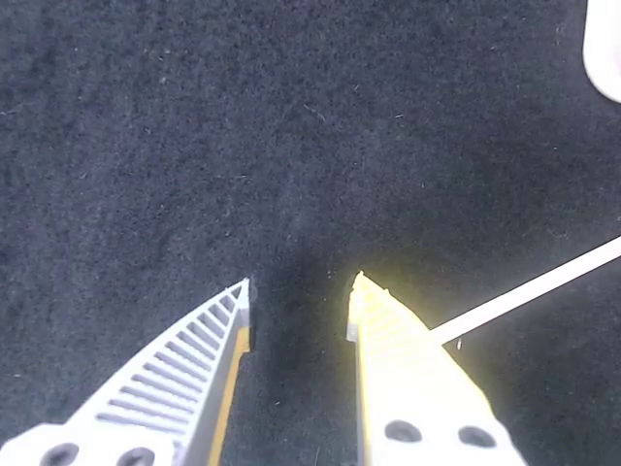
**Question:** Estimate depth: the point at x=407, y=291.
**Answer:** 0.154 m

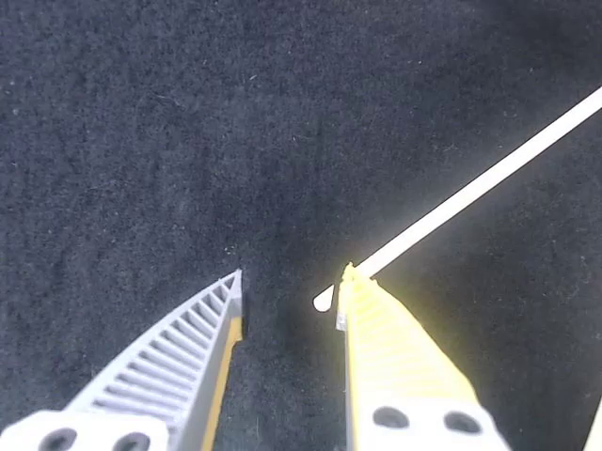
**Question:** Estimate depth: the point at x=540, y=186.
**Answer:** 0.152 m

